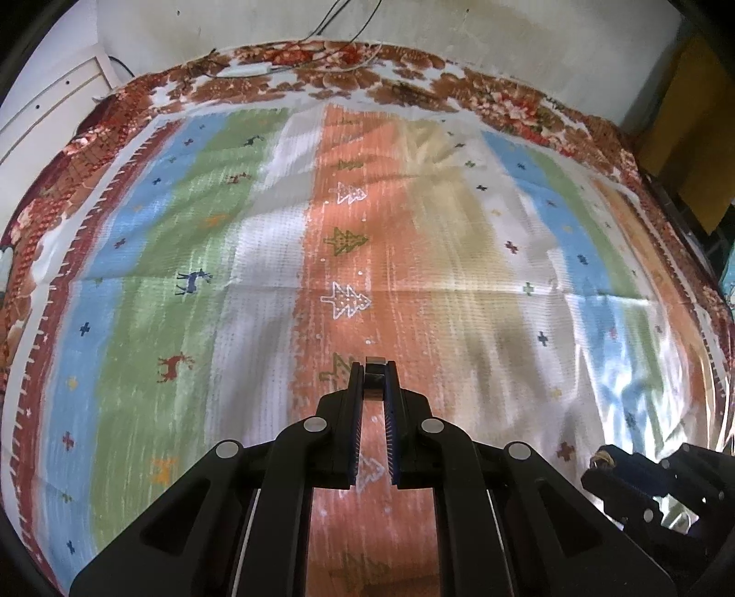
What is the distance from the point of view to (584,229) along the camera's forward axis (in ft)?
1.213

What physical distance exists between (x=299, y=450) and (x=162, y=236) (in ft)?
0.958

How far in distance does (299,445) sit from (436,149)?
45.0 centimetres

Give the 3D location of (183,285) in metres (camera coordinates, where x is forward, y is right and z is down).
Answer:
(0.215, -0.172, -0.016)

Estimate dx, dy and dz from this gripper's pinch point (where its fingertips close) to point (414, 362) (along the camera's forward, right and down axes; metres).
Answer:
(0.088, 0.033, 0.012)

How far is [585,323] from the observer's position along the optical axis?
0.263 m

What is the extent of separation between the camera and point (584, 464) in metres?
0.177

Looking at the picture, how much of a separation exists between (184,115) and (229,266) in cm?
45.9

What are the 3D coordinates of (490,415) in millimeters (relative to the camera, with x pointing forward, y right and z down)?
(202, 95, 91)

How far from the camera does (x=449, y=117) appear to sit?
48.2 centimetres

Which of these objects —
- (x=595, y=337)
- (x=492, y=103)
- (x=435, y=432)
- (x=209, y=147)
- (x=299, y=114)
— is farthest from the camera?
(x=492, y=103)

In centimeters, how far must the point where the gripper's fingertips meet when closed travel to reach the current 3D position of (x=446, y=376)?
10.6

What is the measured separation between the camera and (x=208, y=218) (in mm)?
260

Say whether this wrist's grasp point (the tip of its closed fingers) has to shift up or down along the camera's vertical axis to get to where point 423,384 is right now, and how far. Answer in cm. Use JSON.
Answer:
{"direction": "down", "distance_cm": 2.8}

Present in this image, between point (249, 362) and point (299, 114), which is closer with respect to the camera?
point (249, 362)

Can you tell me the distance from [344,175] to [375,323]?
20.2 cm

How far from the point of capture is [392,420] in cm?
8.6

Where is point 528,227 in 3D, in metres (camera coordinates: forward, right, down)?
(0.326, 0.208, -0.101)

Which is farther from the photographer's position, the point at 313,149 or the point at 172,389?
the point at 313,149

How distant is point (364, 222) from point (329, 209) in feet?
0.136

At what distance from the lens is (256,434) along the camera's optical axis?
6.62 inches

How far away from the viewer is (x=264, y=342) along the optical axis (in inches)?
8.10

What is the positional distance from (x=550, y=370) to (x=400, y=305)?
0.530ft

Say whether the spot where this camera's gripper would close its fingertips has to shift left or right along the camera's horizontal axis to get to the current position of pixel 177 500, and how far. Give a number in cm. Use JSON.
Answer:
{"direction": "left", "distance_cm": 4.7}

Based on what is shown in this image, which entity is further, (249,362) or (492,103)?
(492,103)

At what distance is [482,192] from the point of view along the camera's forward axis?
0.351 m

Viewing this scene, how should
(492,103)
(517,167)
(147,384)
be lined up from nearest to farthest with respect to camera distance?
(147,384) < (517,167) < (492,103)
